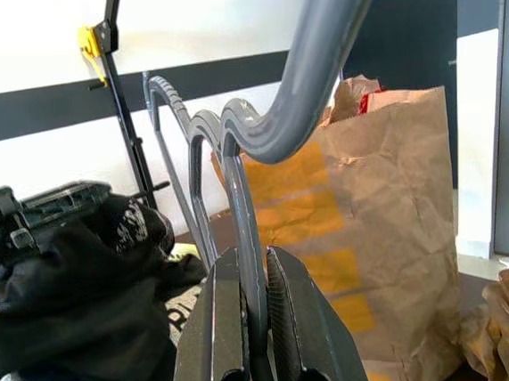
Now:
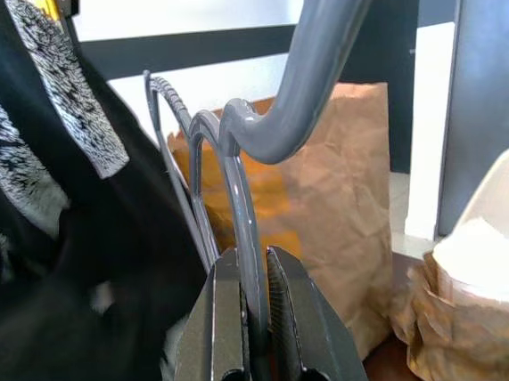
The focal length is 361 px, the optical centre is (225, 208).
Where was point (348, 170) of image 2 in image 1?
[407, 181]
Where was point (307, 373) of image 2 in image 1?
on the gripper
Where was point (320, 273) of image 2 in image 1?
[380, 294]
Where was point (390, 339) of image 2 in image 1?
[463, 370]
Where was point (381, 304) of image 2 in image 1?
[449, 330]
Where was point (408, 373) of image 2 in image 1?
out of view
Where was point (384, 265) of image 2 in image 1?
[451, 285]
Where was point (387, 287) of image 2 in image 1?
[455, 309]
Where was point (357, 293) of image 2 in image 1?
[423, 316]
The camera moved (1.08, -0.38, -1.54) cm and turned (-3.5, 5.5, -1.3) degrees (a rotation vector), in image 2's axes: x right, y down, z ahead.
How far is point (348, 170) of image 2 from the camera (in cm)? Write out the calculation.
Match in image 1: (407, 181)
Lens distortion: small
Corrected for the turn = (407, 181) rotated by (3.5, -5.5, 1.3) degrees = (367, 164)
Disparity in x = 367 - 348 = 19 px
Pixels from centre = 367 - 225 = 142 px
Depth = (focal length * move right - pixels from centre * move ahead) / disparity = (361 * 1.08 - 142 * (-1.54)) / 19 = (389.88 - (-218.68)) / 19 = 608.56 / 19 = 32.0 cm
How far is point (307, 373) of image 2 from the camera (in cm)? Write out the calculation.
Match in image 1: it moves with the camera, so can't triangulate
Depth by eye ≈ 6.3 cm
